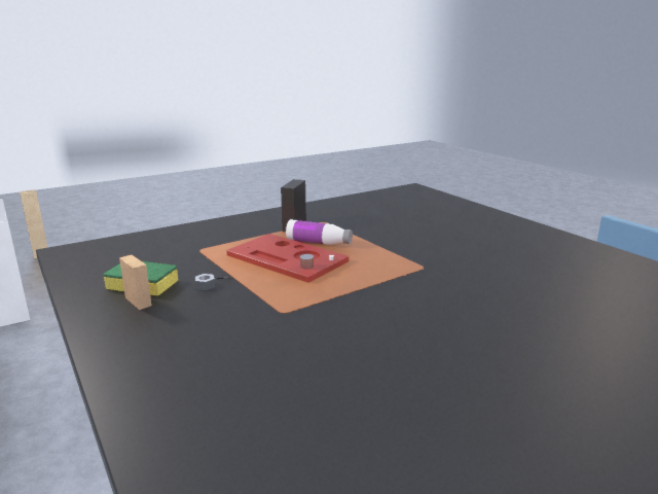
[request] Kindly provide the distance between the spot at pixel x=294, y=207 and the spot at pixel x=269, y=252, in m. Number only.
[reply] 0.165
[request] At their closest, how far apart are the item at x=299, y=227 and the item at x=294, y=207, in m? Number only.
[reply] 0.018
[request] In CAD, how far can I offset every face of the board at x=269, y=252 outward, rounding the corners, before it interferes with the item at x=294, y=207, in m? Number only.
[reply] 0.050
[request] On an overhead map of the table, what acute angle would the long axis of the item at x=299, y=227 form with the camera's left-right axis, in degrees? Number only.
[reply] 20
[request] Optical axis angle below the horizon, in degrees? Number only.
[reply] 21
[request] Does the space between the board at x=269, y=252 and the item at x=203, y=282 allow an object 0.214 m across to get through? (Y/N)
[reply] N
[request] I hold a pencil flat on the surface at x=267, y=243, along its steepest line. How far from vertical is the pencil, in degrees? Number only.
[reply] 90
